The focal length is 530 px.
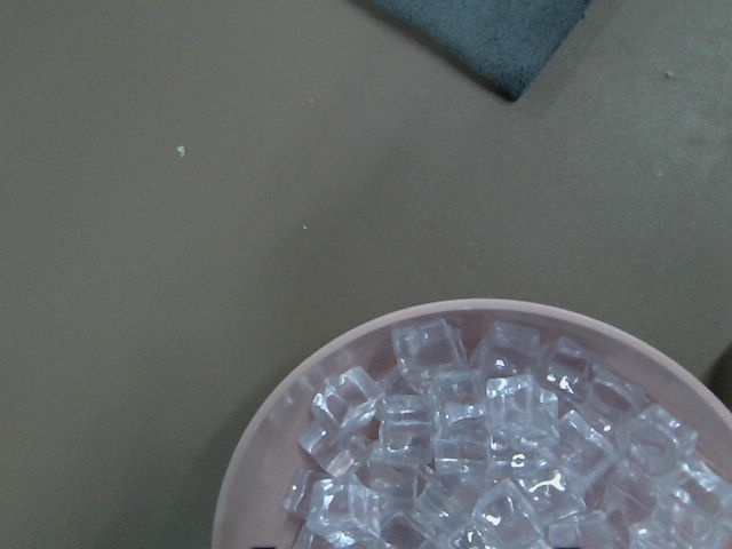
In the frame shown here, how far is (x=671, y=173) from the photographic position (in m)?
0.261

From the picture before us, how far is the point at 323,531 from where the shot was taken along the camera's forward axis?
0.228 metres

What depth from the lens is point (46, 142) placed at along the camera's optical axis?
0.312 metres

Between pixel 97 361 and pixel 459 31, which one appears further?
pixel 97 361

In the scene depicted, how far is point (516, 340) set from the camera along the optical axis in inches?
8.58

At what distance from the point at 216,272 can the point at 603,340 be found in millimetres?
203

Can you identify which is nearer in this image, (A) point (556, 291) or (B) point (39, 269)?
(A) point (556, 291)

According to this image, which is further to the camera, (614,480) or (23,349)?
(23,349)

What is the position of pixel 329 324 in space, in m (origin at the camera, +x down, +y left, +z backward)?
(0.028, 0.020, -0.288)

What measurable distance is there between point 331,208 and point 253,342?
8.6 cm

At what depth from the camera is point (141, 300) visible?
12.00 inches

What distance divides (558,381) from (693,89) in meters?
0.163

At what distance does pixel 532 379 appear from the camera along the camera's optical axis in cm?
20.9

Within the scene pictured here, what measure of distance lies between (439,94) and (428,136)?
0.074 feet

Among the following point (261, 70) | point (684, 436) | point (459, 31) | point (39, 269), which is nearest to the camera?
point (684, 436)

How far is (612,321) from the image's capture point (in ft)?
0.874

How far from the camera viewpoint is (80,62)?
30.8 centimetres

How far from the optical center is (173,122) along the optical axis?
0.300 m

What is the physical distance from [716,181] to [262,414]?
0.239 metres

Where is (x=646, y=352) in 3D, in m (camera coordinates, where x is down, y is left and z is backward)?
(0.026, -0.090, -0.171)

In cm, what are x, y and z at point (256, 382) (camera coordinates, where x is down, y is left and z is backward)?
(6.1, 6.2, -29.5)

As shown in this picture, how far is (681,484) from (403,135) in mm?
199

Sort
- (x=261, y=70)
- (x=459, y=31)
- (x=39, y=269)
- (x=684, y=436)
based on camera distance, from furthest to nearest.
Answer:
(x=39, y=269) > (x=261, y=70) > (x=459, y=31) > (x=684, y=436)
